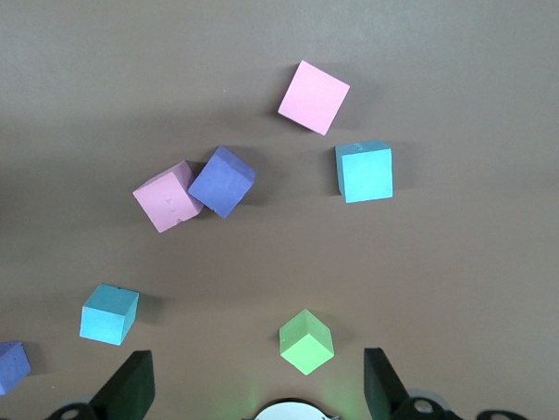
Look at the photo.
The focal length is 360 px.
1. From the camera's view, which side of the green cube located at (304, 337) should you push, right or left, to slide it away from the light blue cube located at (109, 310)?
[A] left
[B] right
[A]
2. If a printed copy of the photo were rotated by 180 degrees twice, where would the light blue cube located at (109, 310) be, left or right?
[A] left
[B] right
[A]
